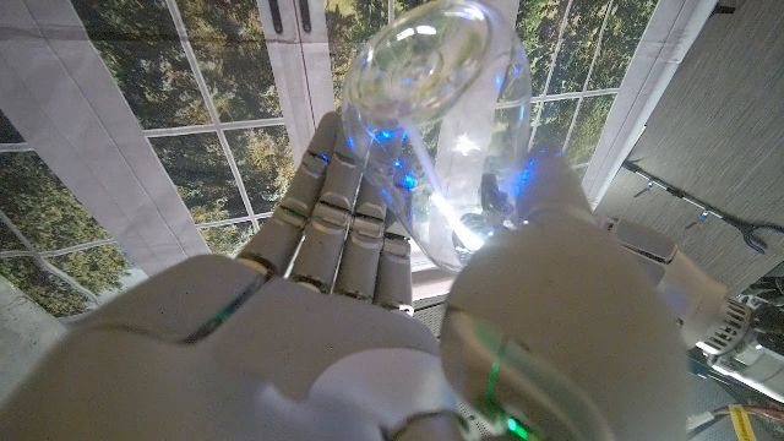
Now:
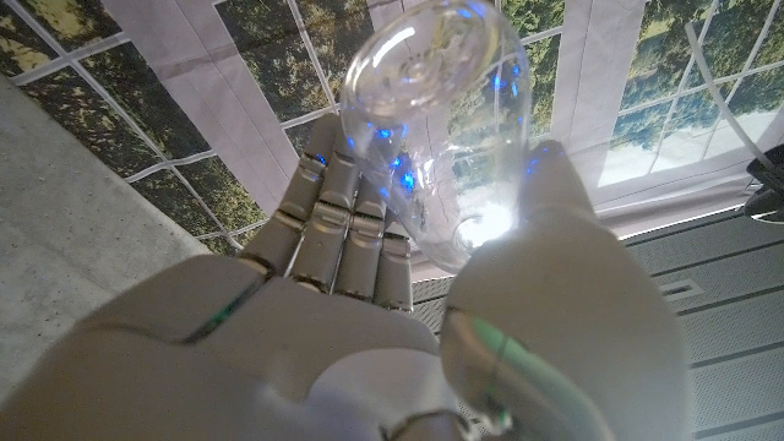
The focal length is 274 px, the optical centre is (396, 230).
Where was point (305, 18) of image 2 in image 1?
[189, 29]
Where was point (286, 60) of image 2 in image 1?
[158, 64]
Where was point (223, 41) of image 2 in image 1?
[66, 20]
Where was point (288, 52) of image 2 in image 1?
[163, 56]
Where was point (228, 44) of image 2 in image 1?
[74, 26]
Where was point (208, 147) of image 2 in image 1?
[20, 139]
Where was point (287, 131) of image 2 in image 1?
[151, 140]
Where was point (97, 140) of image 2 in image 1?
out of view
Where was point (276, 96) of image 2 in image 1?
[140, 99]
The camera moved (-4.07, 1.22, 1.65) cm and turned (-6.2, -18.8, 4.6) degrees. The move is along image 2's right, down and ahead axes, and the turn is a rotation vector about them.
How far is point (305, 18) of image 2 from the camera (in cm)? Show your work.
Match in image 1: (189, 29)
Lens distortion: small, but non-square pixels can throw off triangulation
Estimated depth ~ 44.7 cm
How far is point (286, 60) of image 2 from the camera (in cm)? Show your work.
Match in image 1: (158, 64)
Lens distortion: small, but non-square pixels can throw off triangulation
Estimated depth ~ 48.1 cm
